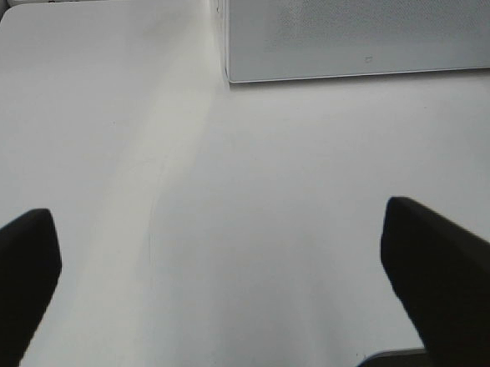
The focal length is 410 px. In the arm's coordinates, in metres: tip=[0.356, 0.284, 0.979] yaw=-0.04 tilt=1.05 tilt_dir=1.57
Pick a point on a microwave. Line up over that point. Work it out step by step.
Microwave: pixel (295, 22)
Spot straight below the gripper: below the picture
Gap right in the picture: about 0.080 m
Gap up in the picture: about 0.358 m
Picture right, in the arm's axes = (cos(yaw), sin(yaw)) = (cos(-0.04), sin(-0.04)) = (0.999, -0.040)
Picture up, in the arm's axes = (-sin(yaw), cos(yaw)) = (0.040, 0.999)
Move = gap right * picture right + gap up * picture up = 0.080 * (0.999, -0.040) + 0.358 * (0.040, 0.999) = (0.094, 0.354) m
New position = tip + move = (0.356, 0.284) + (0.094, 0.354) = (0.450, 0.638) m
Distance to move = sqrt(0.094^2 + 0.354^2) = 0.366 m
Lined up already (within 0.02 m)? 0.366 >= 0.02, so no
